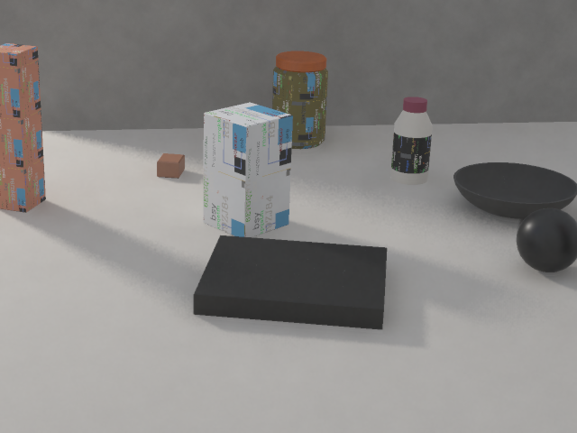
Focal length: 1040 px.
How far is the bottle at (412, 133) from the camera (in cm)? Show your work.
Real span ≈ 11.2 cm
Opposite edges: (408, 184), (415, 96)
Span in pixels = √((415 − 408)² + (184 − 96)²) = 88 px
Distance = focal length × real span ÷ span in pixels = 1040 × 11.2 ÷ 88 = 132.4 cm
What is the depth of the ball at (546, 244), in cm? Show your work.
Real span ≈ 6.4 cm
Opposite edges: (546, 208), (546, 271)
Span in pixels = 271 − 208 = 63 px
Distance = focal length × real span ÷ span in pixels = 1040 × 6.4 ÷ 63 = 105.7 cm
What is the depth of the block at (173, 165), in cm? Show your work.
Real span ≈ 3.4 cm
Opposite edges: (157, 165), (184, 165)
Span in pixels = 184 − 157 = 27 px
Distance = focal length × real span ÷ span in pixels = 1040 × 3.4 ÷ 27 = 131.0 cm
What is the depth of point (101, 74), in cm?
151.9
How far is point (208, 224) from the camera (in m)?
1.169
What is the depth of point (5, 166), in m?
1.171
